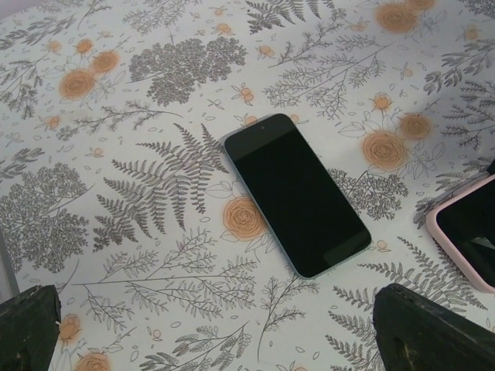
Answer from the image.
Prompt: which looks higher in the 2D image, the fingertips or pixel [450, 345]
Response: the fingertips

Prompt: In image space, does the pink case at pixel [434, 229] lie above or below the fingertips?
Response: above

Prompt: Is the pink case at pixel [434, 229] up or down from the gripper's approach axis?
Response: down

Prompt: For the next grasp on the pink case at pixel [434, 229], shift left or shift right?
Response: right

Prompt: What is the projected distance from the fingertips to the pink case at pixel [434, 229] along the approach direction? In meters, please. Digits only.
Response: 0.166

